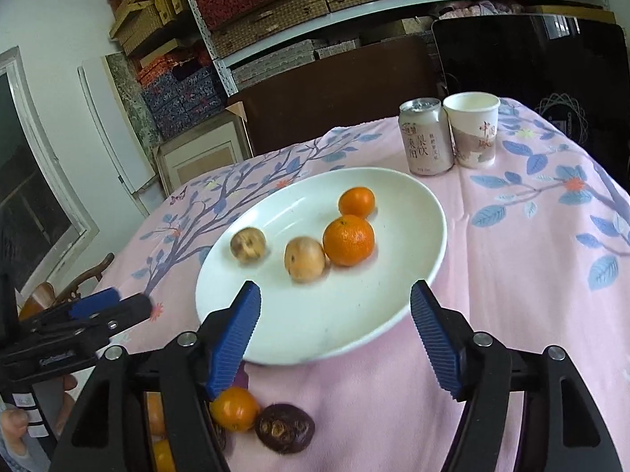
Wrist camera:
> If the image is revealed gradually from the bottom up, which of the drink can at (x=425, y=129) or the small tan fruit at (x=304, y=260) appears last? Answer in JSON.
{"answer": "the drink can"}
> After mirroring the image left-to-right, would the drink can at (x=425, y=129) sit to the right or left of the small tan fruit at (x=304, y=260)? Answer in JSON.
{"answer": "left"}
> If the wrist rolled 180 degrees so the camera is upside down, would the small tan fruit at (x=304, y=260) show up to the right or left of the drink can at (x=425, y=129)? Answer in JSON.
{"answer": "right"}
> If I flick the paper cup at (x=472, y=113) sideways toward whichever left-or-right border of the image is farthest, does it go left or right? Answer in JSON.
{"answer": "left"}
